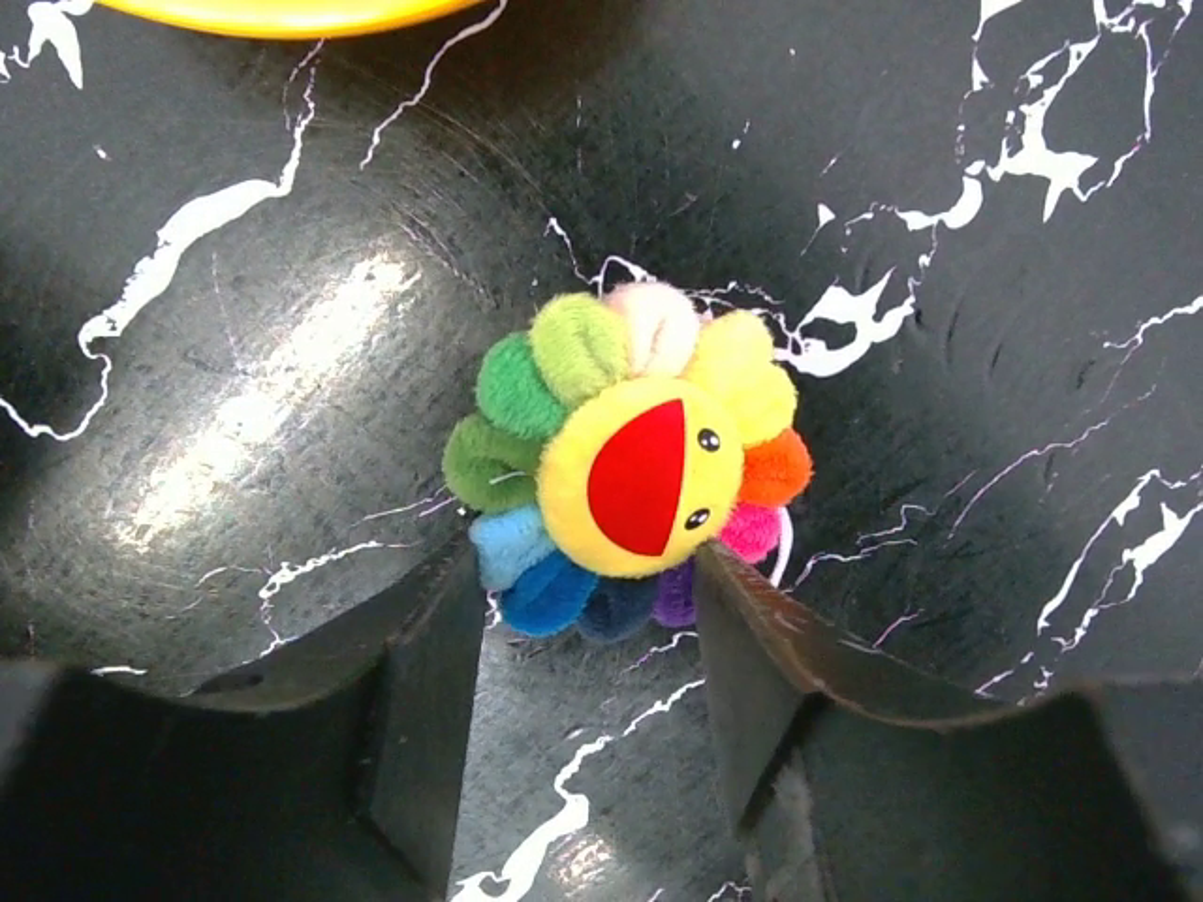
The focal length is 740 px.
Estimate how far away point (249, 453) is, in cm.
14.4
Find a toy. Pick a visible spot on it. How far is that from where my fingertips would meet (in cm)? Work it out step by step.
Where the fingertips would meet: pixel (594, 553), depth ~ 14.9 cm
Toy: pixel (628, 436), depth ~ 12.7 cm
Ahead = object depth - fingertip depth = 12.7 - 14.9 = -2.2 cm
Right of the fingertips ~ 0.6 cm
Down from the fingertips ~ -2.3 cm
Distance = sqrt(ahead**2 + right**2 + down**2) = sqrt((-2.2)**2 + 0.6**2 + (-2.3)**2) = 3.2 cm
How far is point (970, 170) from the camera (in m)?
0.143
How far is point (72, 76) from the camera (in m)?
0.127
